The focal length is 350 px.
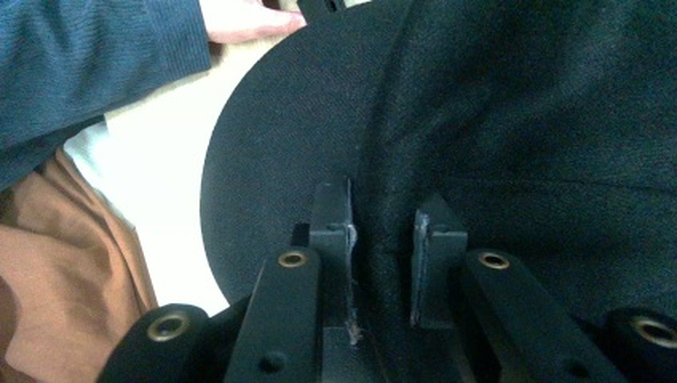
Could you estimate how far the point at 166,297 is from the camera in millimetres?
361

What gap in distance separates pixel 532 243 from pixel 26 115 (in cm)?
39.9

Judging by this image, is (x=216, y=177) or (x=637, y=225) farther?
(x=216, y=177)

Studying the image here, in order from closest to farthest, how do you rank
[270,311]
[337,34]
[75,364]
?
[270,311] < [337,34] < [75,364]

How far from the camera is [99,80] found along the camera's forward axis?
1.001 ft

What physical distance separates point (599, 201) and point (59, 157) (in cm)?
50.0

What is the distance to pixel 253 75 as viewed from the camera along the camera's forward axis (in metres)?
0.139

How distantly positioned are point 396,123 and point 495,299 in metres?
0.051

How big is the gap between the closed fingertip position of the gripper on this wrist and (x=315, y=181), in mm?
29

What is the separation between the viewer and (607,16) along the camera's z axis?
10.9 cm

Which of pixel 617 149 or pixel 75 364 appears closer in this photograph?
pixel 617 149

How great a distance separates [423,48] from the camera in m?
0.092

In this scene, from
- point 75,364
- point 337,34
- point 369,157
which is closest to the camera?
point 369,157

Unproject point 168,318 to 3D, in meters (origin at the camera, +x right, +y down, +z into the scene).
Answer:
(-0.030, 0.022, 0.060)

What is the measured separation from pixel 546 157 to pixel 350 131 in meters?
0.066

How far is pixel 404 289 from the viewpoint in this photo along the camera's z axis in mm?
92

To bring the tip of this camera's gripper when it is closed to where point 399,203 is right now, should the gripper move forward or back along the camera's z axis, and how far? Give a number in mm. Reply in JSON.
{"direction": "back", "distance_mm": 20}

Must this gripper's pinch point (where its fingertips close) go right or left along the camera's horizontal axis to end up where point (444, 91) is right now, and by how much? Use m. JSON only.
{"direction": "right", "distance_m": 0.021}

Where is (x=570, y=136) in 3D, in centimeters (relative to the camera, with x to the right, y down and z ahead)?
(7.5, -1.8, 11.1)

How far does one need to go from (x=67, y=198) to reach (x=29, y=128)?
9.7 cm

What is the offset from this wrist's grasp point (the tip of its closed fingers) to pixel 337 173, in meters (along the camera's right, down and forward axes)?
(-0.009, -0.013, 0.019)

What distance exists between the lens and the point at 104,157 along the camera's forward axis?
0.397 metres

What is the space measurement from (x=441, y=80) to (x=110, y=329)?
413 mm

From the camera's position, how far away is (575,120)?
11.1 cm

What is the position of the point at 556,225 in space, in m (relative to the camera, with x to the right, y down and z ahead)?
(0.066, 0.011, 0.105)

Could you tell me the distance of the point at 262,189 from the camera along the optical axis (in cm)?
13.9
